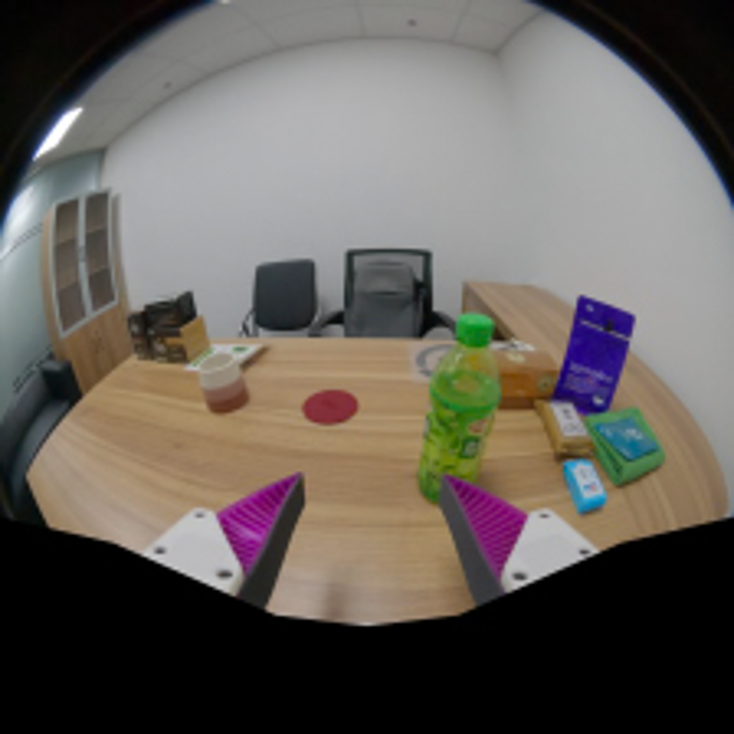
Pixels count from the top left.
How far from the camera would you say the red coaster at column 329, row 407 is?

446 mm

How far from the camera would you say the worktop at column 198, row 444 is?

365 mm

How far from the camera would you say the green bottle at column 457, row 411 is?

223 mm

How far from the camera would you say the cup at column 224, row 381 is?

414 mm

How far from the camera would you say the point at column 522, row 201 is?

1343 mm

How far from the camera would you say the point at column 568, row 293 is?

1048 mm

